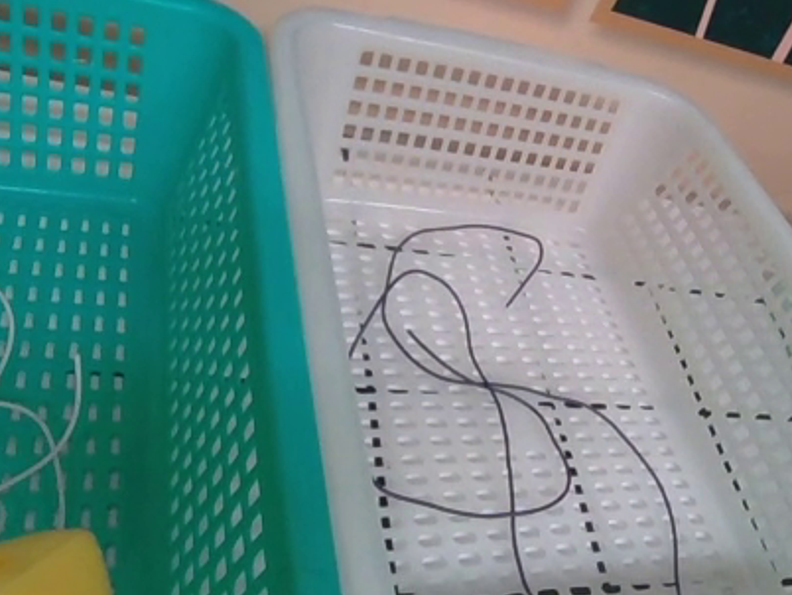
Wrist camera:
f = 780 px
(1) To get the teal basket near (64,136) onto the white basket near (676,310), is the required image direction down or up?
Solution: down
(2) Horizontally, relative to the teal basket near (64,136), is the white basket near (676,310) left or right in the picture?
Solution: right
